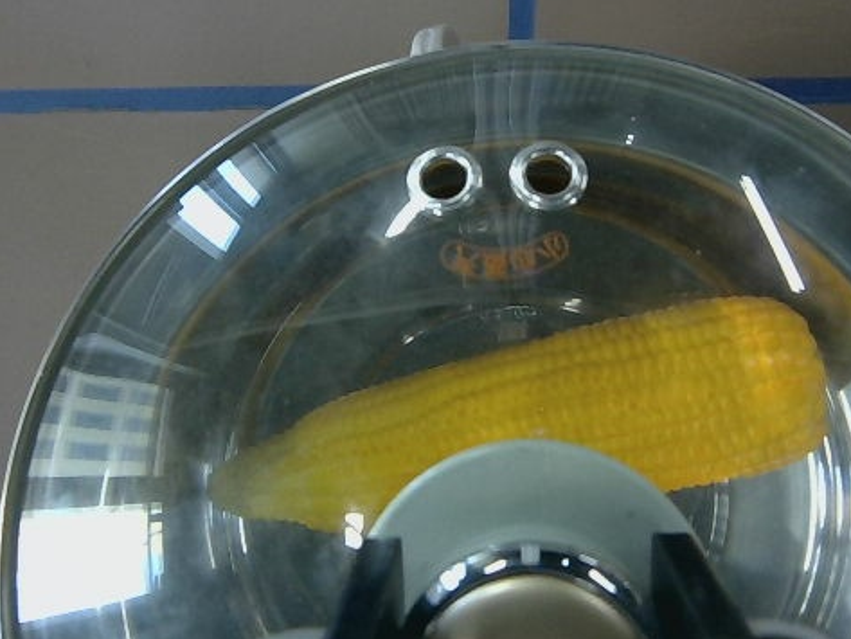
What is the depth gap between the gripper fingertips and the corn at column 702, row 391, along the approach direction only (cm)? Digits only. 6.4
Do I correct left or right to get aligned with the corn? right
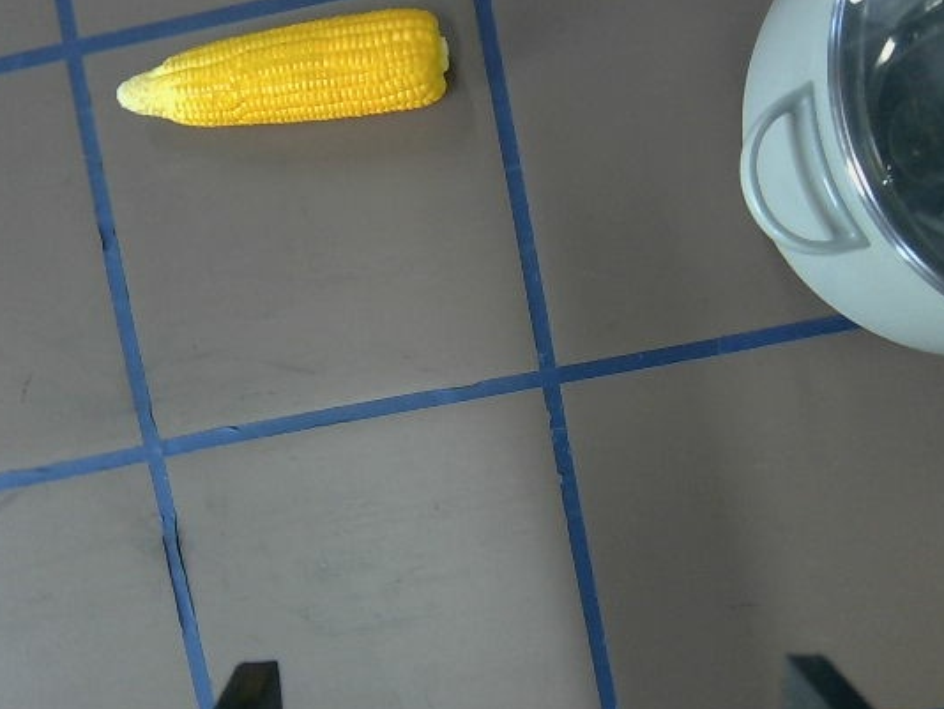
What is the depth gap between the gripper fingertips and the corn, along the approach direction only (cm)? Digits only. 28.5
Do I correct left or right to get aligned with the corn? left
